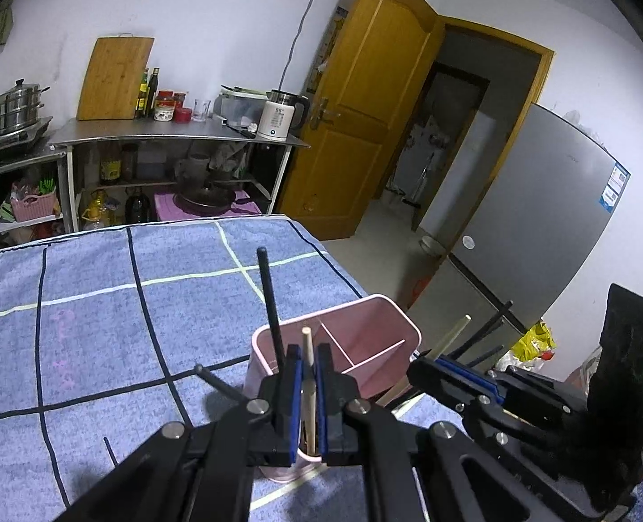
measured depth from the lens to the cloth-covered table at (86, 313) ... 25 centimeters
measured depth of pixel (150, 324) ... 28 centimeters
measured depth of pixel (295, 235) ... 56 centimeters
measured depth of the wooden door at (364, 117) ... 151 centimeters
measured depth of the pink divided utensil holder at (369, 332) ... 28 centimeters
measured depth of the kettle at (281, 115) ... 111 centimeters
